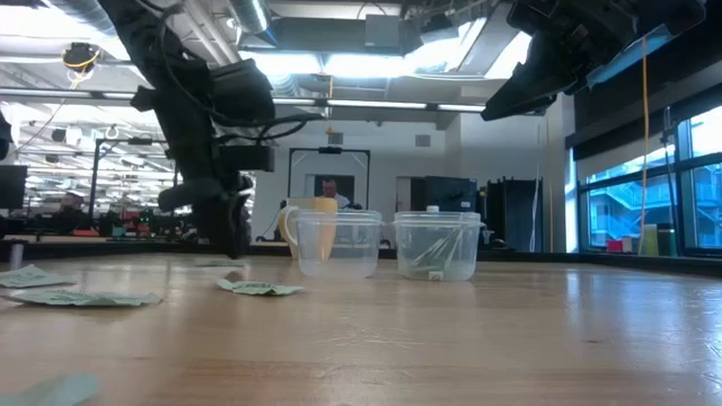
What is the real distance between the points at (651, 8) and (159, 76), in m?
0.507
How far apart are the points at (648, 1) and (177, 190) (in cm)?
47.7
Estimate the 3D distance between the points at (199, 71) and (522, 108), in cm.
36.4
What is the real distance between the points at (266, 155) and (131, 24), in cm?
20.3
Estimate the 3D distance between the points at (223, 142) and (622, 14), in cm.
44.1
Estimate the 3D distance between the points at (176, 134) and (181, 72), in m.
0.080
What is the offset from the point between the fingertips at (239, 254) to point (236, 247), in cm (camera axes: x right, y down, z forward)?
0.3, -1.1, -2.3
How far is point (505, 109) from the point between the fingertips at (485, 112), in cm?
3.0
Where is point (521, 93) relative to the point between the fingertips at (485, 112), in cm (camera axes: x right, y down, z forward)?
2.4, -1.1, -3.1
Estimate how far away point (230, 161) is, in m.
0.424
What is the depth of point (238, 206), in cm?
47.6
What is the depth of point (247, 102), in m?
0.439
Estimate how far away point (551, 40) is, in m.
0.331
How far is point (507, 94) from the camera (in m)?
0.361
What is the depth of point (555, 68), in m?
0.343
